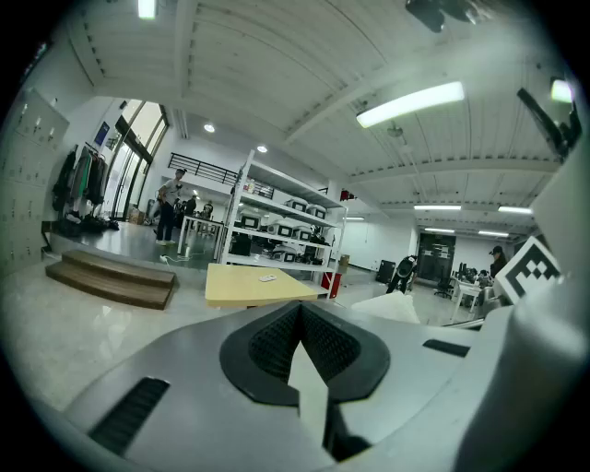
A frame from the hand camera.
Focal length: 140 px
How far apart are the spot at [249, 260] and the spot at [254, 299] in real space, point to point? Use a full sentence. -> The spot at [249, 260] and the spot at [254, 299] sit about 1.151m from each other.
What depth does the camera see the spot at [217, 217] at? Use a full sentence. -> Looking through the camera, the spot at [217, 217] is about 6.514m away.
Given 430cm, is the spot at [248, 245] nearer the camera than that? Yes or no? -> yes
